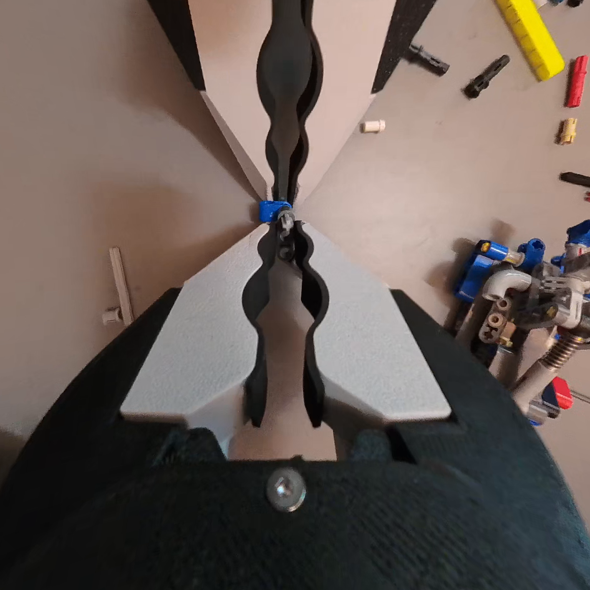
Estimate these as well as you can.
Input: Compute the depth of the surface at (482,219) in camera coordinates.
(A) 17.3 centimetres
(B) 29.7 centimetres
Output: (A)
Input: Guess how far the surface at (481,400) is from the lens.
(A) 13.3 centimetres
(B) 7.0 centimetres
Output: (B)
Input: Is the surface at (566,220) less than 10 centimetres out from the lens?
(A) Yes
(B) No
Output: (B)
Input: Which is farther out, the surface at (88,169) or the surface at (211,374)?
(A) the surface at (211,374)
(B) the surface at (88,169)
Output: (B)
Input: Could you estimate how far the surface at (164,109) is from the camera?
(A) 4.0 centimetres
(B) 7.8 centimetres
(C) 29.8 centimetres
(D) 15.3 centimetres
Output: (D)
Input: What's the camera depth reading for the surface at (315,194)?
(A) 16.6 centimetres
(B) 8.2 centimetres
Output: (A)
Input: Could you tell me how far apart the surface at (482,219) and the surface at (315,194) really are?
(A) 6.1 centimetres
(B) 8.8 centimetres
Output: (B)
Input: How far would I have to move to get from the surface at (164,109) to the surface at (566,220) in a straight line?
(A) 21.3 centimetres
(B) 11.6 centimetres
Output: (A)
